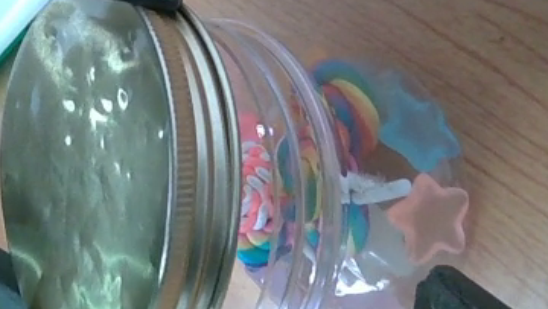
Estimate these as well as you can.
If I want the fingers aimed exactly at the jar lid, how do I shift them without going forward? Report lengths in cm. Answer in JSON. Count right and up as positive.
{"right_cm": -1.6, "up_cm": 1.6}
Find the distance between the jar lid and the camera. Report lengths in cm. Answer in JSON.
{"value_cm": 10.5}
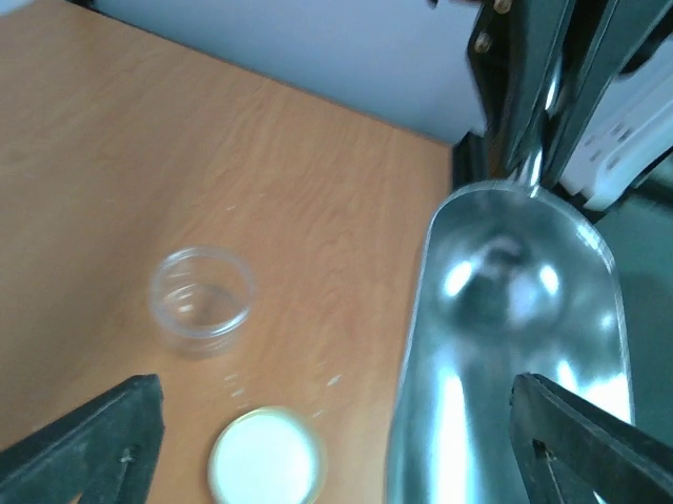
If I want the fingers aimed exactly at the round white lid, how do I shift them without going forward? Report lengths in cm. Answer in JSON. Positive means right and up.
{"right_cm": -5.4, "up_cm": -21.4}
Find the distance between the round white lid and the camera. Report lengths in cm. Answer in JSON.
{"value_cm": 32.8}
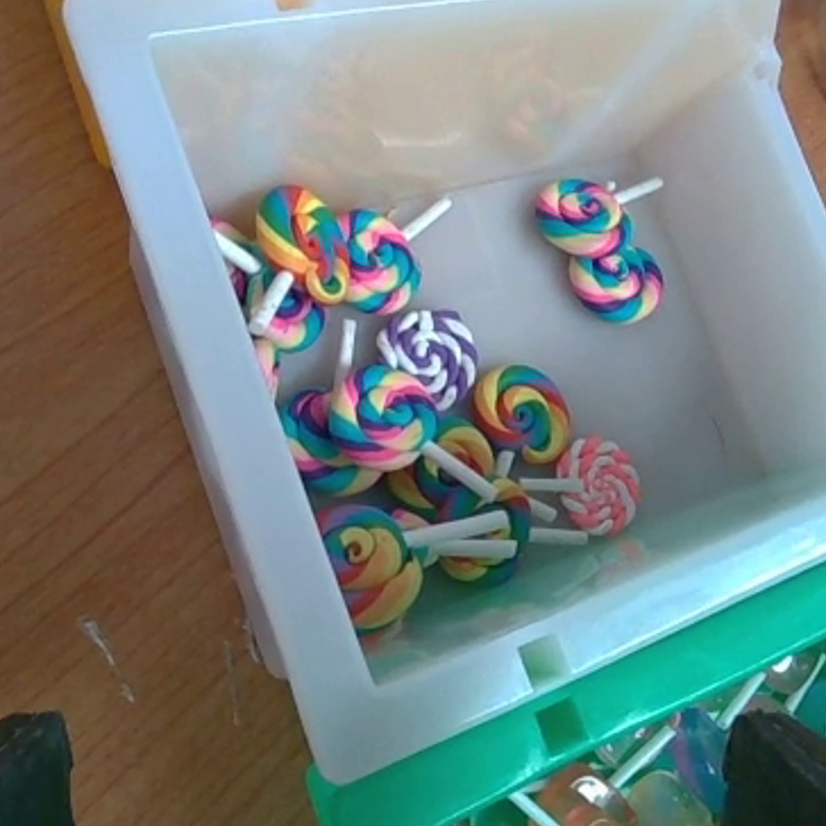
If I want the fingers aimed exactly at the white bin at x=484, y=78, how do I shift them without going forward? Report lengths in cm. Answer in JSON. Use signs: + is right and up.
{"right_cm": 1.7, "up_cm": 6.5}
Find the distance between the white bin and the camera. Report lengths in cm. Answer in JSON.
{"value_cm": 18.1}
